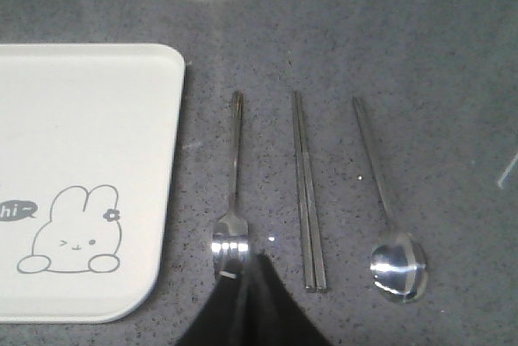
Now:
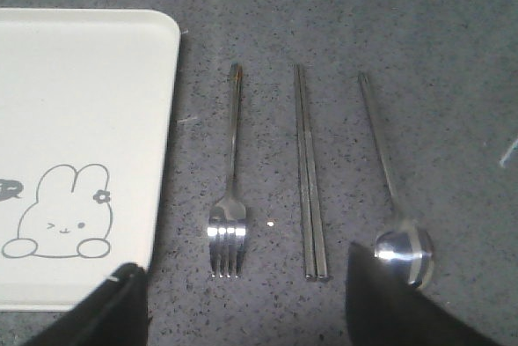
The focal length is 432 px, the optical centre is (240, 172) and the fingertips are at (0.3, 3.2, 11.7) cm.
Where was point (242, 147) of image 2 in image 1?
[243, 167]
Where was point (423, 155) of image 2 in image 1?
[415, 172]
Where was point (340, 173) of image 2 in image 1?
[337, 190]
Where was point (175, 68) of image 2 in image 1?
[180, 96]
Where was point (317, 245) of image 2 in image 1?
[316, 258]
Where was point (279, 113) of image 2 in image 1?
[278, 135]
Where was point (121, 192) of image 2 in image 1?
[130, 211]
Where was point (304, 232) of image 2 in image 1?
[303, 246]
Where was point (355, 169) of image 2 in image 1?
[351, 186]
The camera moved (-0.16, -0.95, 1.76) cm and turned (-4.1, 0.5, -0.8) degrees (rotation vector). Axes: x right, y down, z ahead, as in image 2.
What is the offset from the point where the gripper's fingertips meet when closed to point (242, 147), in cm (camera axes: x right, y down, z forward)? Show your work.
Match in image 1: (243, 167)
Lens distortion: small
Corrected for the turn = (243, 167) rotated by (4.1, -0.5, 0.8) degrees = (240, 136)
Disparity in y = 136 − 147 = -11 px
Pixels from centre = 136 − 172 = -36 px
Depth = (focal length × move down − pixels from centre × move ahead) ÷ disparity = (432 × (-0.95) − (-36) × 1.76) ÷ (-11) = (-410.4 − (-63.36)) ÷ (-11) = -347.04 ÷ (-11) = 31.5 cm
Right of the camera = (x − centre x) × depth ÷ focal length = (242 − 240) × 31.5 ÷ 432 = 0.1 cm
Down from the camera = (y − centre y) × depth ÷ focal length = (147 − 172) × 31.5 ÷ 432 = -1.8 cm
Offset = (right, down, depth) − fingertips = (0.1, -1.8, 31.5) − (0.3, 3.2, 11.7) = (-0.2, -5.0, 19.8) cm
Between the fingers? no
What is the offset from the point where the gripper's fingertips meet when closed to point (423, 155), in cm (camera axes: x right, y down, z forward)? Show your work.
Match in image 1: (415, 172)
Lens distortion: small
Corrected for the turn = (415, 172) rotated by (4.1, -0.5, 0.8) degrees = (411, 144)
Disparity in x = 411 − 423 = -12 px
Pixels from centre = 411 − 240 = 171 px
Depth = (focal length × move right − pixels from centre × move ahead) ÷ disparity = (432 × (-0.16) − 171 × 1.76) ÷ (-12) = (-69.12 − 300.96) ÷ (-12) = -370.08 ÷ (-12) = 30.8 cm
Right of the camera = (x − centre x) × depth ÷ focal length = (423 − 240) × 30.8 ÷ 432 = 13.0 cm
Down from the camera = (y − centre y) × depth ÷ focal length = (155 − 172) × 30.8 ÷ 432 = -1.2 cm
Offset = (right, down, depth) − fingertips = (13.0, -1.2, 30.8) − (0.3, 3.2, 11.7) = (12.7, -4.4, 19.1) cm
Between the fingers? no
